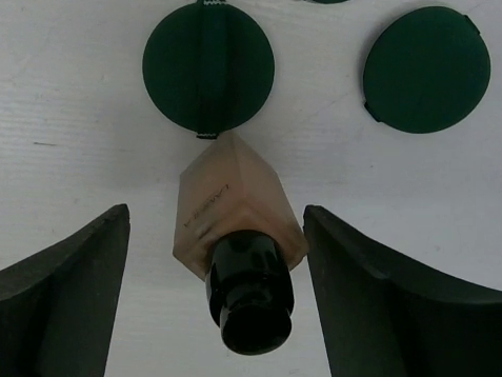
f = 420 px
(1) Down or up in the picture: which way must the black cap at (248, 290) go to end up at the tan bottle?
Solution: up
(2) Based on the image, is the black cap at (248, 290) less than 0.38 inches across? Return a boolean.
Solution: false
